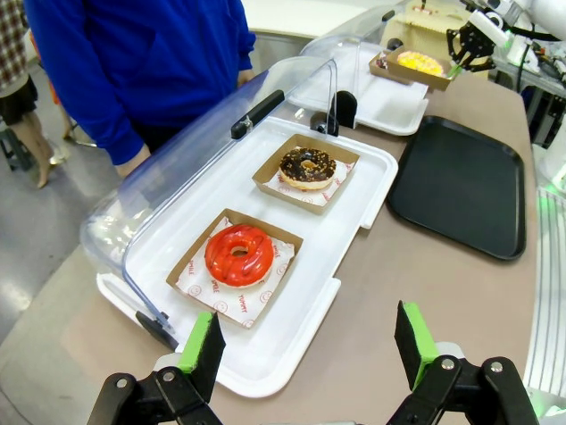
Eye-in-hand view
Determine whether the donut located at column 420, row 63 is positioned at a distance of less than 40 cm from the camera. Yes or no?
No

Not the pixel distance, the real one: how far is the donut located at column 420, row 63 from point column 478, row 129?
24.0 cm

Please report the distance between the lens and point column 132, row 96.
59.2 cm

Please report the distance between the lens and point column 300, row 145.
59.1 cm

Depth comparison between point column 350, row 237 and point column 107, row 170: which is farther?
Point column 107, row 170

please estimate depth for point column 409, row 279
42.1 cm

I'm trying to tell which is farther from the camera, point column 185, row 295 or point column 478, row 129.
Point column 478, row 129

